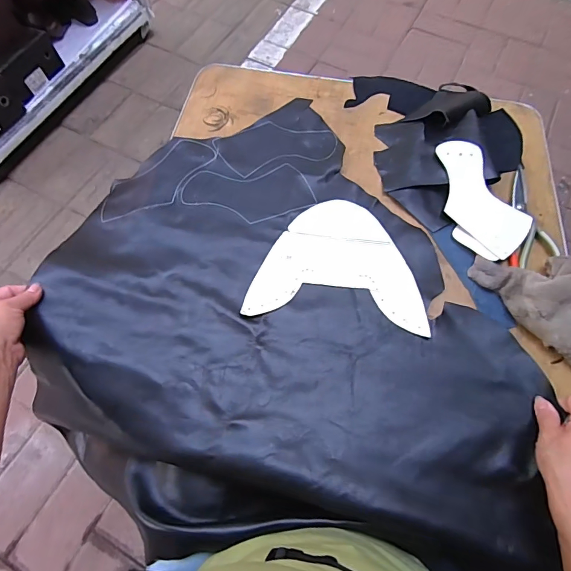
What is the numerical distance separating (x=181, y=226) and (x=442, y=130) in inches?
16.95

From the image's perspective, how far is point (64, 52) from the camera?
1409 millimetres

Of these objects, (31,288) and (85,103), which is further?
(85,103)

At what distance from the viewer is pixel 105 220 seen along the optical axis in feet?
1.787

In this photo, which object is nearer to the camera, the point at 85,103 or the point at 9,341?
the point at 9,341

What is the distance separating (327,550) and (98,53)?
167.4cm

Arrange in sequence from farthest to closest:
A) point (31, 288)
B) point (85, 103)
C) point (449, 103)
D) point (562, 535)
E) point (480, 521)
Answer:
point (85, 103) > point (449, 103) > point (31, 288) > point (480, 521) > point (562, 535)

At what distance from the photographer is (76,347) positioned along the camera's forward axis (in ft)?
1.461

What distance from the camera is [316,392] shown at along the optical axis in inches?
17.17

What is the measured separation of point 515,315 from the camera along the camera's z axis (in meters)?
0.476

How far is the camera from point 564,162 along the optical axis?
135.3 centimetres

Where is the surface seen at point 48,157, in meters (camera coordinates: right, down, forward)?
(-0.812, -0.438, 1.303)

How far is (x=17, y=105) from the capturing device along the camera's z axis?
1197mm

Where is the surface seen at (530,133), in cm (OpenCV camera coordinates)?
(41.1, -25.5, 63.8)

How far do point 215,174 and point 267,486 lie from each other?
43.3 cm

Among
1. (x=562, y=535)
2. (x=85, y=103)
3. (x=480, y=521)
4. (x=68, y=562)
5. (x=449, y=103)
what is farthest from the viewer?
(x=85, y=103)

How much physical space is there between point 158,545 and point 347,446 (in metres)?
0.238

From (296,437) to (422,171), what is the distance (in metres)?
0.421

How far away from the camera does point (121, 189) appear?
1.952ft

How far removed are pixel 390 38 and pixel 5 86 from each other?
1458mm

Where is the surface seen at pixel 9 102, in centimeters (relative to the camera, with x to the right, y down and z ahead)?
(-85.2, -56.3, 117.2)

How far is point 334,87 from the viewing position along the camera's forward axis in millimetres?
683
